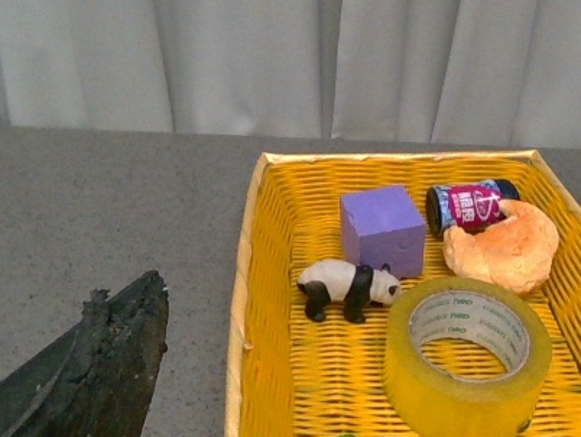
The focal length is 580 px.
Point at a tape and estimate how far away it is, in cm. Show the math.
Position in the image: (454, 410)
Edge pixels: (386, 346), (543, 381)
Size in the image = √((543 − 386)² + (381 − 346)²) = 161 px
True size ≈ 9.9 cm
Distance from the camera = focal length × true size ÷ size in the image = 580 × 9.9 ÷ 161 = 35.7 cm
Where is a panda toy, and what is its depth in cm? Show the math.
Position in the image: (331, 279)
Edge pixels: (349, 264), (349, 321)
Size in the image = 321 − 264 = 57 px
True size ≈ 4.7 cm
Distance from the camera = focal length × true size ÷ size in the image = 580 × 4.7 ÷ 57 = 47.8 cm
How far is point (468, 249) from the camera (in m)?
0.47
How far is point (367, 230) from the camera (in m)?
0.45
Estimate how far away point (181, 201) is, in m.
0.59
